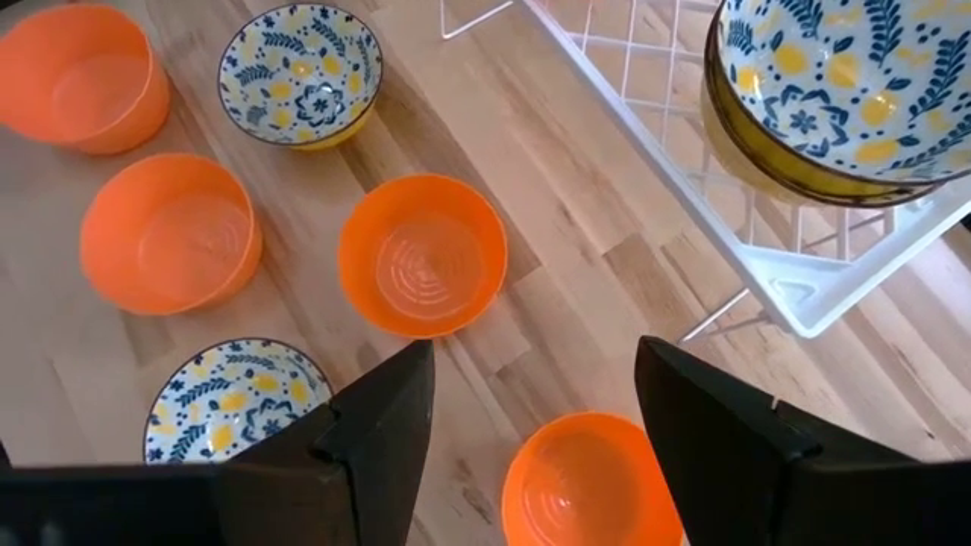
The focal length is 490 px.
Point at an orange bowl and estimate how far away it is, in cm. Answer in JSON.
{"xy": [422, 235], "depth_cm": 39.5}
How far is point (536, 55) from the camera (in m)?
0.442
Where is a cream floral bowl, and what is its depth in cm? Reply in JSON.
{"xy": [847, 69], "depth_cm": 23.9}
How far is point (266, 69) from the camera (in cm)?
39.9
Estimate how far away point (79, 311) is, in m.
0.382
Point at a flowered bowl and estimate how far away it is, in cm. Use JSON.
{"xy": [251, 384], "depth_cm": 35.5}
